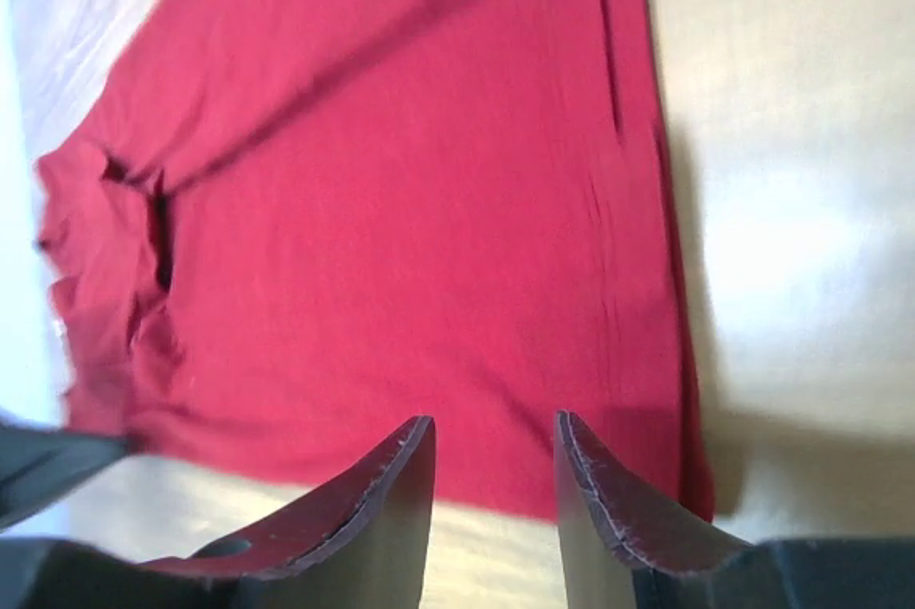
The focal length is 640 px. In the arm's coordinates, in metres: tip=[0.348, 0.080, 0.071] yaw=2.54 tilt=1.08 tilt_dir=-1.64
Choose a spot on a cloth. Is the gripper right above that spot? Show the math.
Cloth: at (360, 194)
Where the gripper would land: (600, 412)
Gap right in the image ≈ -0.114 m
Gap up in the image ≈ 0.082 m
Image right, in the arm's axes = (cos(yaw), sin(yaw)) = (cos(2.54), sin(2.54)) = (-0.824, 0.566)
Image up, in the arm's axes = (-sin(yaw), cos(yaw)) = (-0.566, -0.824)
Move = gap right × image right + gap up × image up = -0.114 × (-0.824, 0.566) + 0.082 × (-0.566, -0.824) = (0.048, -0.132) m
Target = tip + move = (0.348, 0.080) + (0.048, -0.132) = (0.396, -0.052) m
Length of the move = √(0.048² + (-0.132)²) = 0.140 m
Lined up (within 0.02 m)? 0.140 ≥ 0.02, so no
